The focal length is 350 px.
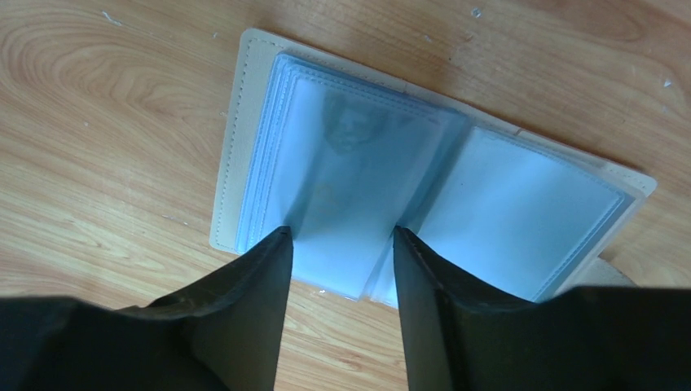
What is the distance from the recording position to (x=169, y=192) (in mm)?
161

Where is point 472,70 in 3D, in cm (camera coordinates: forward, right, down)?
(12.0, 4.5, -4.2)

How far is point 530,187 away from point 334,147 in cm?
7.6

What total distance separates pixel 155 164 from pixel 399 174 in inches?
4.20

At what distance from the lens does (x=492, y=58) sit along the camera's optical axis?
11.7 centimetres

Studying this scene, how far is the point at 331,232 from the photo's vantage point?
15.1 centimetres

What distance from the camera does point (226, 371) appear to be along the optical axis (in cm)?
6.8

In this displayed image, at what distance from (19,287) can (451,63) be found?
0.270 m

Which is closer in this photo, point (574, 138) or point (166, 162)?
point (574, 138)

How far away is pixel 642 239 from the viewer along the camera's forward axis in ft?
0.483

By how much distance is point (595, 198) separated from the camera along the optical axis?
13.2 centimetres

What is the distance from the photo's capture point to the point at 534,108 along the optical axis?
12.4 centimetres

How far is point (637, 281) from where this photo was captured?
0.520 ft

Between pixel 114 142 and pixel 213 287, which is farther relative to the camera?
pixel 114 142

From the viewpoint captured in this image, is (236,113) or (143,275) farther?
(143,275)

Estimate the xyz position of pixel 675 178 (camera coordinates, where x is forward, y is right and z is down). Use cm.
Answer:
(13.2, 12.7, -0.6)

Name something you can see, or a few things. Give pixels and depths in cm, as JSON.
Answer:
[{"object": "card holder", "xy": [432, 174], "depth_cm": 13.4}, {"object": "credit card", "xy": [350, 150], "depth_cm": 13.0}]

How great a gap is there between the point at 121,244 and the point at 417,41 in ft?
0.572
